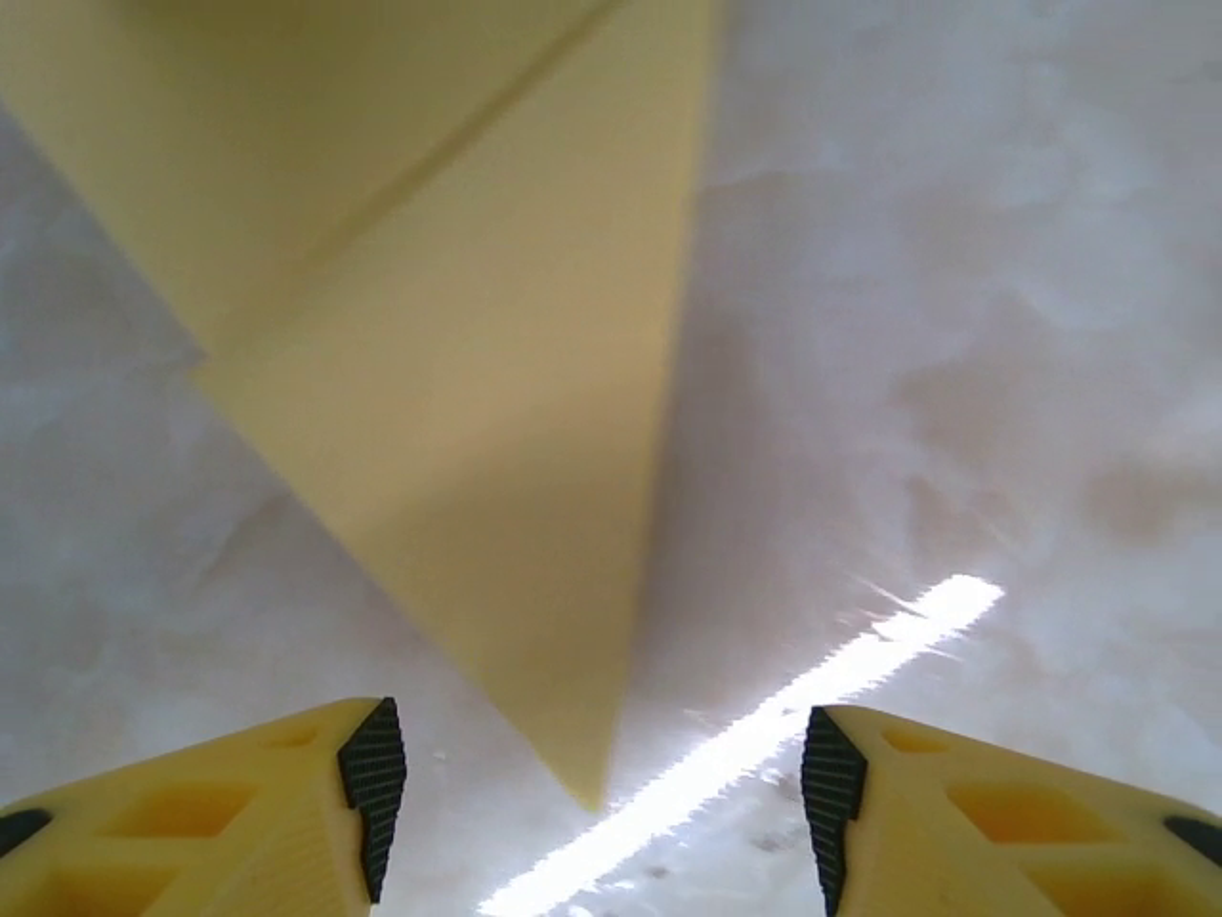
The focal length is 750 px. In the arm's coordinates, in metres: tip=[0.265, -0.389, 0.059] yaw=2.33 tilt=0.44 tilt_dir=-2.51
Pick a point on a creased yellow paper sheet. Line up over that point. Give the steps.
Creased yellow paper sheet: pixel (478, 186)
Going straight down, the gripper lands at: (591, 656)
Gap right in the picture ≈ -0.020 m
Gap up in the picture ≈ 0.080 m
Picture right, in the arm's axes = (cos(yaw), sin(yaw)) = (cos(2.33), sin(2.33)) = (-0.688, 0.725)
Picture up, in the arm's axes = (-sin(yaw), cos(yaw)) = (-0.725, -0.688)
Move = gap right * picture right + gap up * picture up = -0.020 * (-0.688, 0.725) + 0.080 * (-0.725, -0.688) = (-0.044, -0.070) m
Goal = tip + move = (0.265, -0.389) + (-0.044, -0.070) = (0.221, -0.459) m
Distance to move = sqrt((-0.044)^2 + (-0.070)^2) = 0.083 m
Lined up to begin with (within 0.02 m)? 0.083 >= 0.02, so no
